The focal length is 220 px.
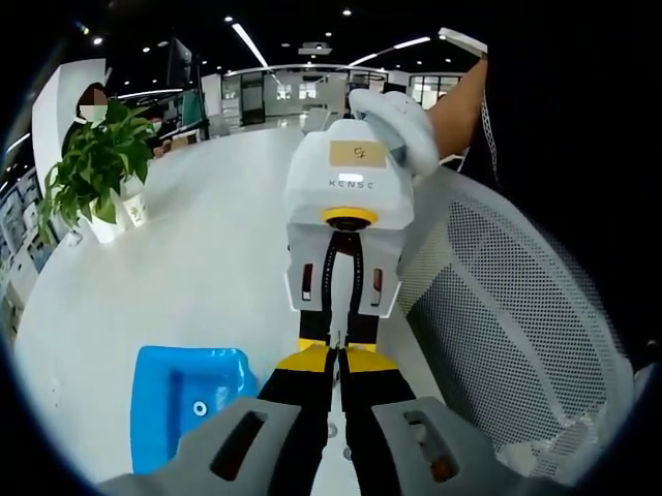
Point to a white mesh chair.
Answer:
(517, 342)

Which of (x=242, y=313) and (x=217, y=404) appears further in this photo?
(x=242, y=313)

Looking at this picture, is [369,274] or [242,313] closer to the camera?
[369,274]

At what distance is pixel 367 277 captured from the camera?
0.151 meters

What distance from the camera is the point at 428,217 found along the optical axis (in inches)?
10.59

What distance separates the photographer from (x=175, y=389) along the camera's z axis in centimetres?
14.7

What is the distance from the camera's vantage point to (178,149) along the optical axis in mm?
1142

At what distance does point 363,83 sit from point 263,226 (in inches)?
243.03

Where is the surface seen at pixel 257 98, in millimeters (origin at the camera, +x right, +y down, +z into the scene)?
(-2030, -3947, 4451)

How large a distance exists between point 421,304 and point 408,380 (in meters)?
0.118

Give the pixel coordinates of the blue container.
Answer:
(167,397)

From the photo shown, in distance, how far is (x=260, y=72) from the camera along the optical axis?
13.179ft

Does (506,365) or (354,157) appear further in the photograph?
(506,365)

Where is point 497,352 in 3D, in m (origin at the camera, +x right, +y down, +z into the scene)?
(0.163, 0.104, 0.156)

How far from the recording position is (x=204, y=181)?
572 mm

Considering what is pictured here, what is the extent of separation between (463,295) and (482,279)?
0.030 meters

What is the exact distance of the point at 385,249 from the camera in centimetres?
15.1

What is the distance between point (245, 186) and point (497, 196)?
54.3cm

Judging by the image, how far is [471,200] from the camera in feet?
0.702
